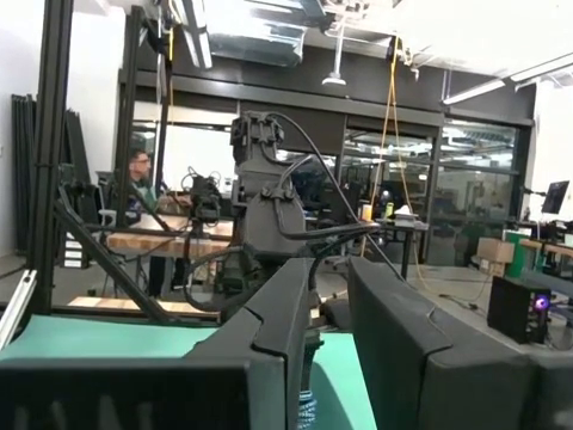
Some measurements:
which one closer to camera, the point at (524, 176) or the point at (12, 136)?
the point at (12, 136)

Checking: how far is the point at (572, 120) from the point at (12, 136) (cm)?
approximately 571 cm

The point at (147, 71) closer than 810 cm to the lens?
yes

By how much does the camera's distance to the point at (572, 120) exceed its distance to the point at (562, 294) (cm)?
approximately 135 cm

